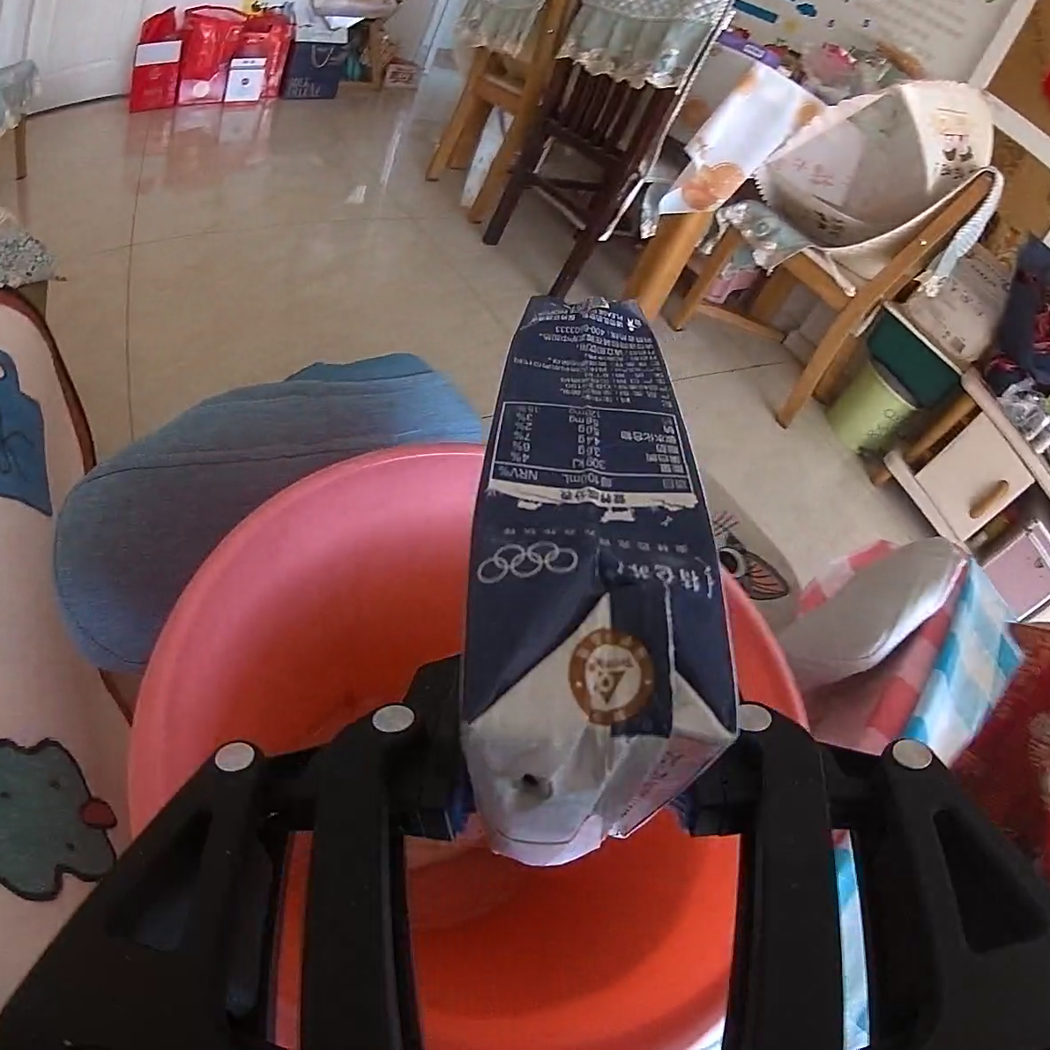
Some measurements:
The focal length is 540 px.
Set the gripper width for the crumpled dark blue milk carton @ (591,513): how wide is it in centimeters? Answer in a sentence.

To grasp the crumpled dark blue milk carton @ (591,513), the gripper must open about 3.8 cm.

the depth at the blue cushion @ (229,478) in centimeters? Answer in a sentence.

The estimated depth of the blue cushion @ (229,478) from the camera is 18.6 cm.

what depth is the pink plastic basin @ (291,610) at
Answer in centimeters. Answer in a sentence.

The pink plastic basin @ (291,610) lies at roughly 15.7 cm from the camera.

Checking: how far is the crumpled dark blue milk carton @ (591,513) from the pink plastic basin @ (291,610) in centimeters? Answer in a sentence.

From the crumpled dark blue milk carton @ (591,513) to the pink plastic basin @ (291,610) it is 12.5 cm.

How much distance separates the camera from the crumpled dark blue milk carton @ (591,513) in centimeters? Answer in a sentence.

The picture puts the crumpled dark blue milk carton @ (591,513) at a depth of 8.5 cm.

